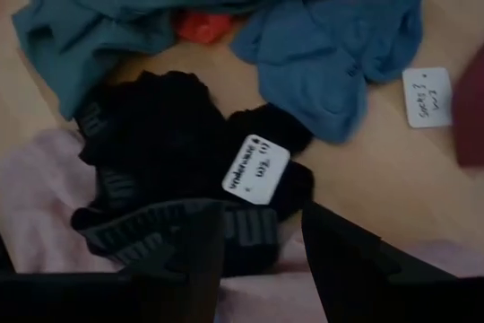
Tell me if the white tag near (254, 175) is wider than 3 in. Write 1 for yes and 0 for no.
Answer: 0
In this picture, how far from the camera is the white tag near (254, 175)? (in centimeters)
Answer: 21.6 cm.
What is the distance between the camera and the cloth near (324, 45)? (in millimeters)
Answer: 245 mm.
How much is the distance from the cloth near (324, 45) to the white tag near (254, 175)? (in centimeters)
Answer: 12.9 cm.
